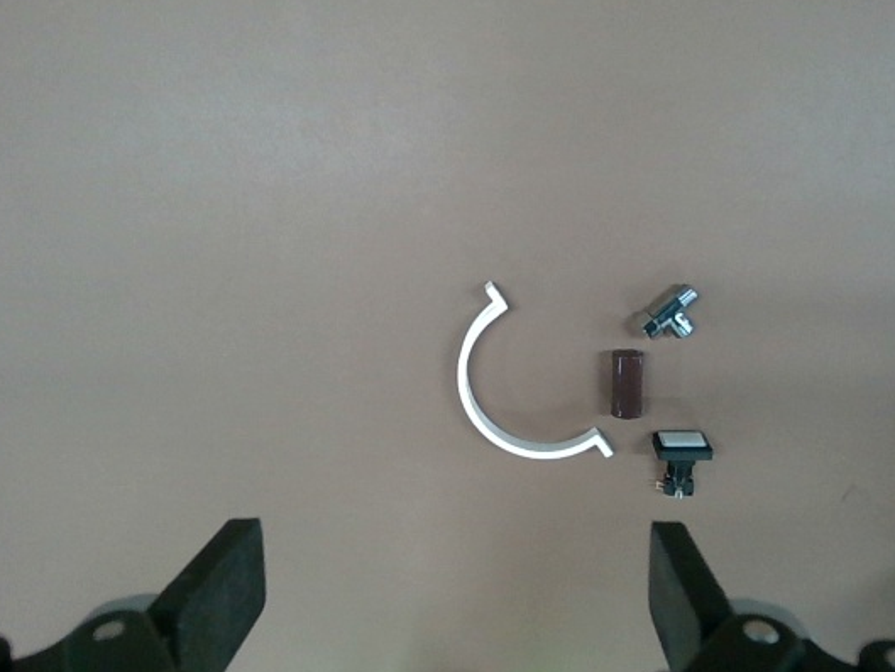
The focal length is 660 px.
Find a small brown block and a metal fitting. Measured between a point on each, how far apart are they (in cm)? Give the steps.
Small brown block: pixel (626, 381), depth ≈ 60.8 cm
Metal fitting: pixel (670, 312), depth ≈ 60.0 cm
Difference across the image ≈ 7.5 cm
Depth difference = 60.8 − 60.0 = 0.8 cm
Total distance = √(difference across the image² + depth difference²) = √(7.5² + 0.8²) = 7.5 cm
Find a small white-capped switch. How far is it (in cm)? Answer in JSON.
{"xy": [680, 452], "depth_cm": 61.0}
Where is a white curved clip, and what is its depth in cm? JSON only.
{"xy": [474, 407], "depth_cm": 62.2}
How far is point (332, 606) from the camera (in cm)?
67.9
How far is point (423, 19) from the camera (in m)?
0.58
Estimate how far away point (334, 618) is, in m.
0.68
